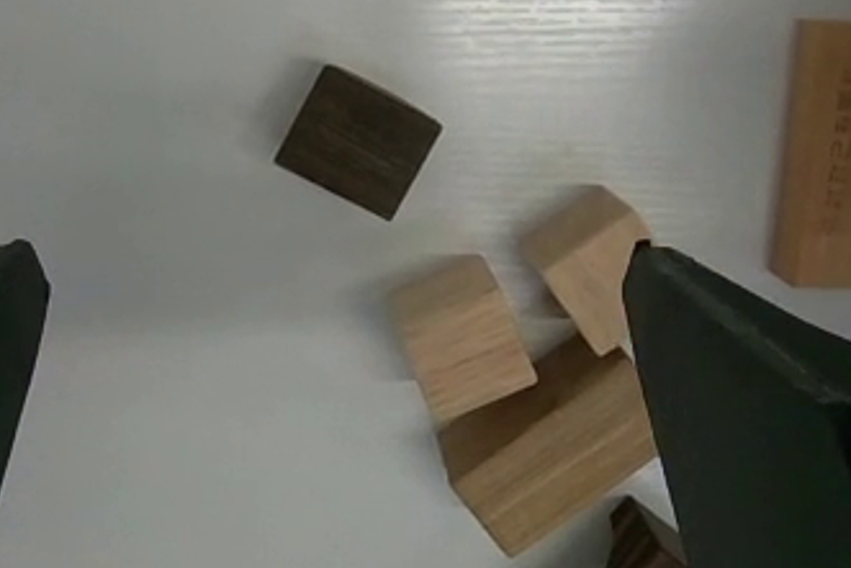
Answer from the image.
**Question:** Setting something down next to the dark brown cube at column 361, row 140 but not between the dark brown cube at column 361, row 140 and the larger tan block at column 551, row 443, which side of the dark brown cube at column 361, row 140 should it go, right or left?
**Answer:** left

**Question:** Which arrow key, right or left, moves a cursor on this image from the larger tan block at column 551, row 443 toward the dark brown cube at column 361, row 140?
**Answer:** left

